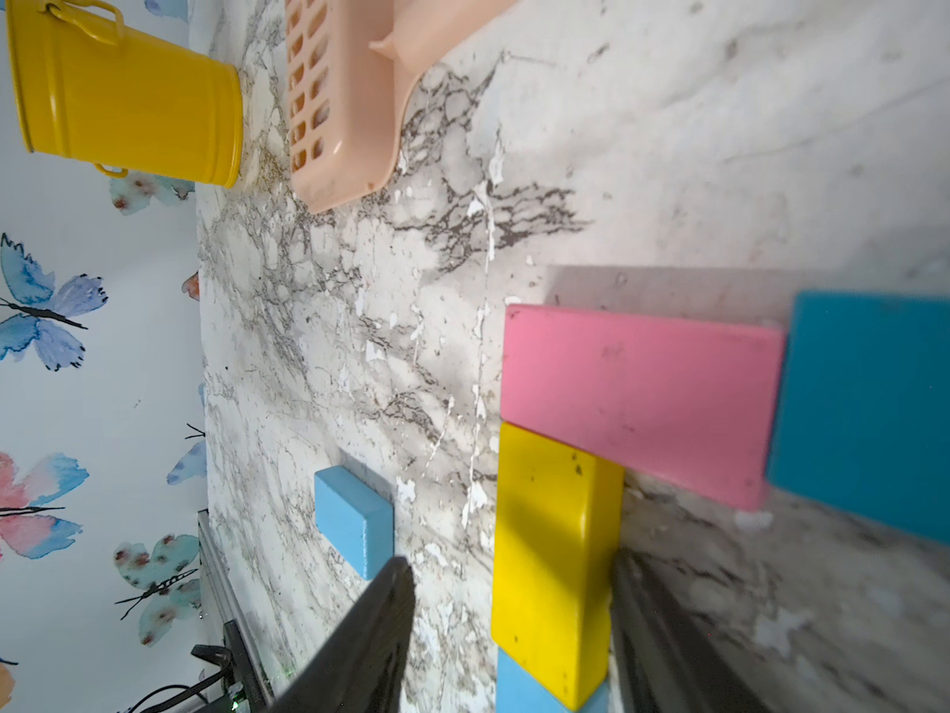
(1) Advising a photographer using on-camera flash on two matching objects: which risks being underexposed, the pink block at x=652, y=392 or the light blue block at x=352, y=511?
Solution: The light blue block
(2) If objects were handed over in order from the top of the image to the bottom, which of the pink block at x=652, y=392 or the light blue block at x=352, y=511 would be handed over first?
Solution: The pink block
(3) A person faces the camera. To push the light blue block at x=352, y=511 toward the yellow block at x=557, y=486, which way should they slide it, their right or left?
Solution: Left
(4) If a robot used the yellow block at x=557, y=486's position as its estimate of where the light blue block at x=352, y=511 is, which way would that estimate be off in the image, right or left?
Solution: Right
